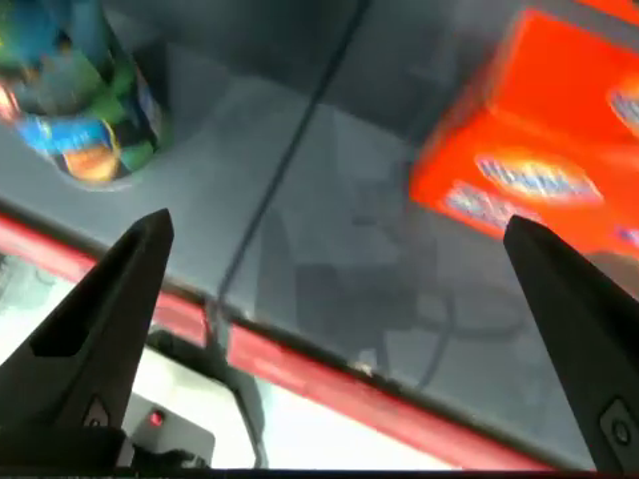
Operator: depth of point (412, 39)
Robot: It's roughly 0.278 m from the lens.
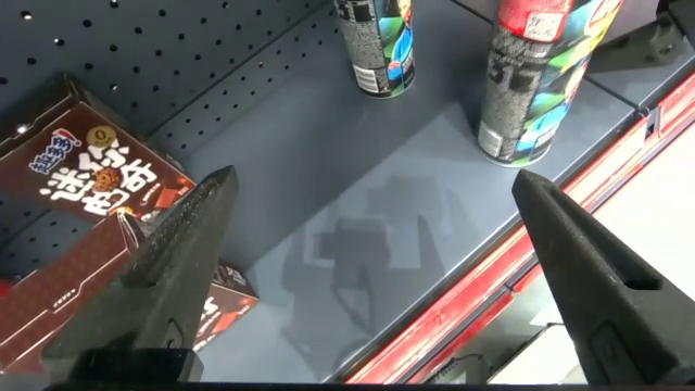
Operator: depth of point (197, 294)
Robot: It's roughly 0.093 m from the lens.
